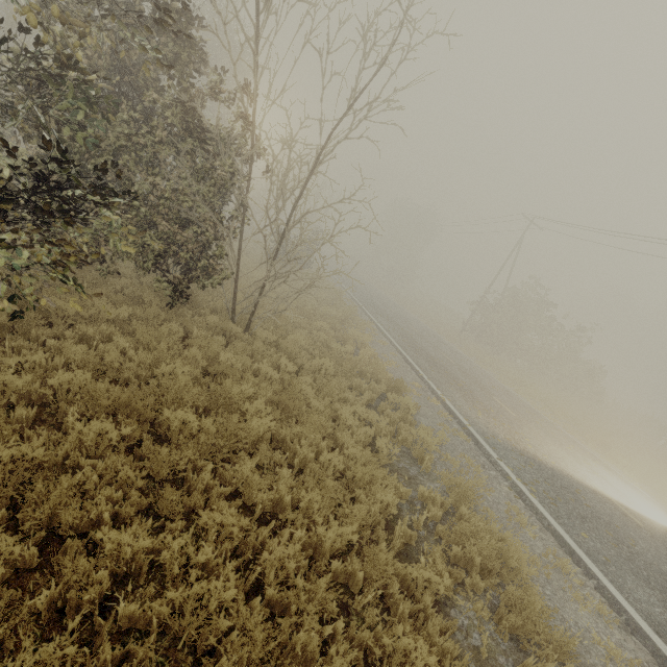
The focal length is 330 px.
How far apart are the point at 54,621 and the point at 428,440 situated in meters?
6.27

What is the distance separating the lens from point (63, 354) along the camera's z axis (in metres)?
5.21

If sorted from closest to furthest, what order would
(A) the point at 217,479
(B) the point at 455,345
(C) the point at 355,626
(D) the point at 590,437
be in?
(C) the point at 355,626 → (A) the point at 217,479 → (D) the point at 590,437 → (B) the point at 455,345

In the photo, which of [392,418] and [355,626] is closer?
[355,626]

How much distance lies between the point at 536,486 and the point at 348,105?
34.0 ft

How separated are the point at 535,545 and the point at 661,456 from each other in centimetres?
1759

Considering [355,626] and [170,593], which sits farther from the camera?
[355,626]

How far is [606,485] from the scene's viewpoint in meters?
10.2

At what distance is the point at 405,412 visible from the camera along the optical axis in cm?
884

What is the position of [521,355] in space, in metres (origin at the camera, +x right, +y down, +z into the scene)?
(15.56, 1.85, 27.59)

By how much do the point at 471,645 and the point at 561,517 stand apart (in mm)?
4740

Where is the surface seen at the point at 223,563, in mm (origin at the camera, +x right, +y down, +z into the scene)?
(-1225, 2561, 3717)

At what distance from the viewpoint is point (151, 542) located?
11.4 ft

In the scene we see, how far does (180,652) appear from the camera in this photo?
2936mm

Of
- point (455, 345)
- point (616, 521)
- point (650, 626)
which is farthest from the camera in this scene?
point (455, 345)

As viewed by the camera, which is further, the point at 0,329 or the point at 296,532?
the point at 0,329

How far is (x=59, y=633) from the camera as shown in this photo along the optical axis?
8.96 ft

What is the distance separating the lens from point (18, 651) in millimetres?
2547

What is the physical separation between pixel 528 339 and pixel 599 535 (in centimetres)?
2348

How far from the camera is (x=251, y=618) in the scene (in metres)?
3.02

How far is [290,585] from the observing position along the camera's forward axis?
3.88 metres
